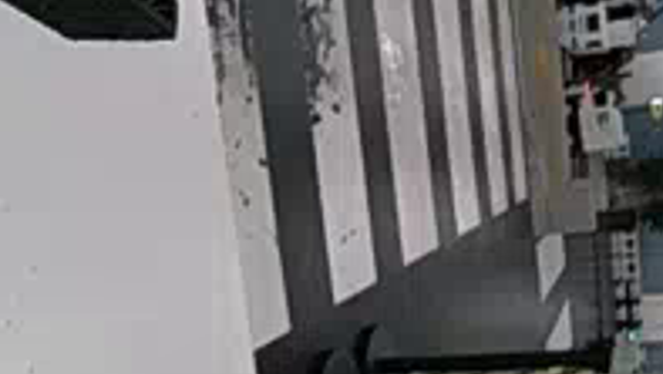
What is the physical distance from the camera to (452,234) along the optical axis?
155.60 inches

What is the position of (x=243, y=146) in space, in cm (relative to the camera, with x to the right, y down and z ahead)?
(-23.1, -10.8, 210.0)

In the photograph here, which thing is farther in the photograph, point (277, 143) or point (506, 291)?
point (506, 291)

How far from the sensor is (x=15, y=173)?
1.392 feet

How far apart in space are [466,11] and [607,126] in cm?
479.9

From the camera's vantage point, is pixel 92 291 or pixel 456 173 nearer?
pixel 92 291

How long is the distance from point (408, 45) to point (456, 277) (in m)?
1.276

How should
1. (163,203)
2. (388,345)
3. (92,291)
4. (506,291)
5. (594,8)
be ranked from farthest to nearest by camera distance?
(594,8) > (506,291) > (388,345) > (163,203) > (92,291)

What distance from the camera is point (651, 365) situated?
45.295ft

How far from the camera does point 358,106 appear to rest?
287.7 cm

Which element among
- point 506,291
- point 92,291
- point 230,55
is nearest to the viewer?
point 92,291

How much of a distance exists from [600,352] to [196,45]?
228.0 centimetres

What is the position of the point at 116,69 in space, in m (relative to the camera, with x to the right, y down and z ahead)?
(-0.136, -0.075, 0.507)

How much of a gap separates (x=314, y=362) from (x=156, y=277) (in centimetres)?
191.4

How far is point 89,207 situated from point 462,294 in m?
3.692

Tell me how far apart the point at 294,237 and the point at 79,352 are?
187.2 centimetres

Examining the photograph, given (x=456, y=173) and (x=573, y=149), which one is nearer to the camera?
(x=456, y=173)

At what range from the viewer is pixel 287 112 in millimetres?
2355

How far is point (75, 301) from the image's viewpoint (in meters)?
0.452

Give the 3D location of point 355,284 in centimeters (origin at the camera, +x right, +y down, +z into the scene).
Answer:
(9.4, 36.1, 269.7)

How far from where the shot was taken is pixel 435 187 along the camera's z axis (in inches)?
146.29

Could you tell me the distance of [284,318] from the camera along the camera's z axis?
87.02 inches

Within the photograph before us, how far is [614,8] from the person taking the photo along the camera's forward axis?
9.055 metres
